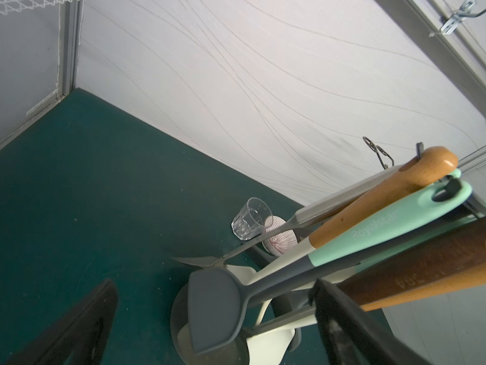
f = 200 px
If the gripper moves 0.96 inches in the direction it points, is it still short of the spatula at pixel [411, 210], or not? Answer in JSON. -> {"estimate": true}
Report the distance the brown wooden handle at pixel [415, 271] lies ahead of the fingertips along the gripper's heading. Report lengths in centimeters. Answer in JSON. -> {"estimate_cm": 4.2}
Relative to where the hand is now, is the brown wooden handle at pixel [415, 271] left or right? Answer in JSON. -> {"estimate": "right"}
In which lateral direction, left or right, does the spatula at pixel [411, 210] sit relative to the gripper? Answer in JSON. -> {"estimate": "right"}
